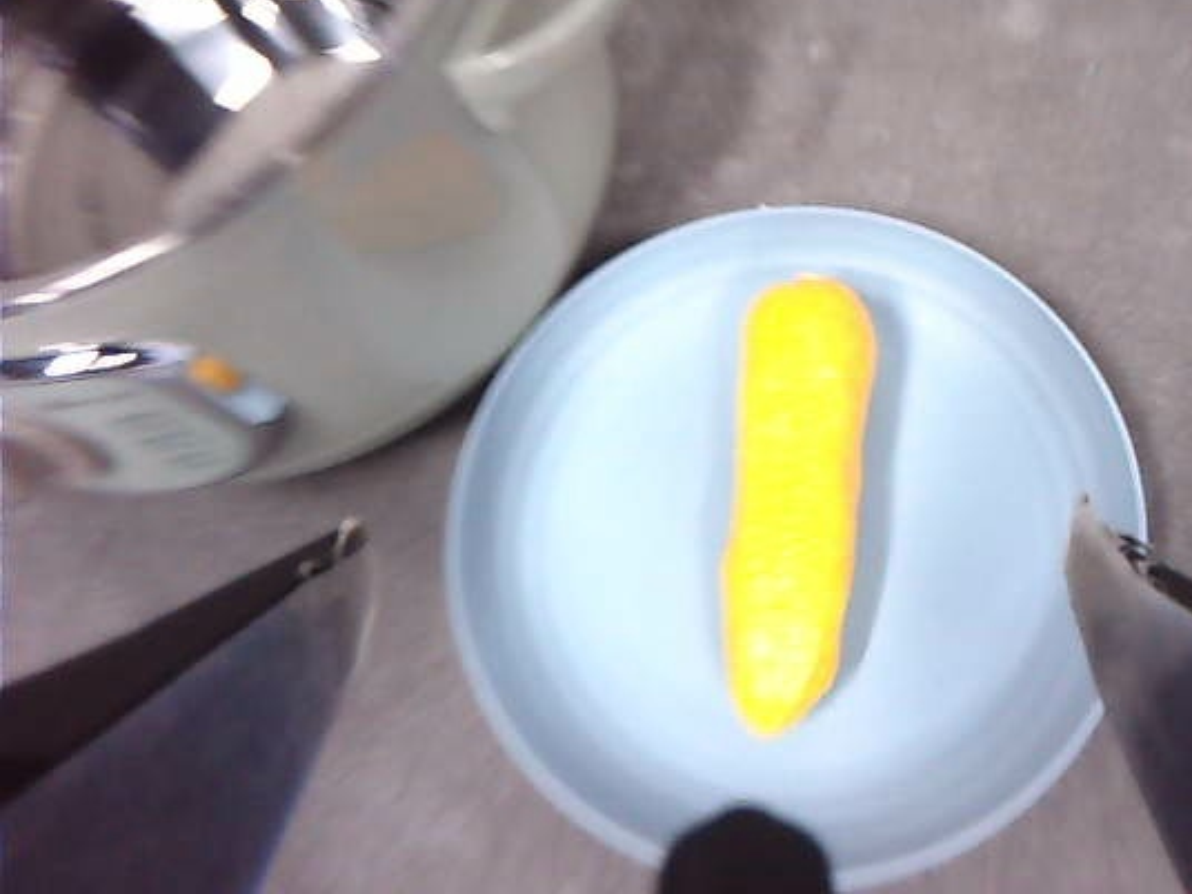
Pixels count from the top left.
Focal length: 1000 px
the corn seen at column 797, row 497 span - 128 millimeters
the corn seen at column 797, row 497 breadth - 36 millimeters
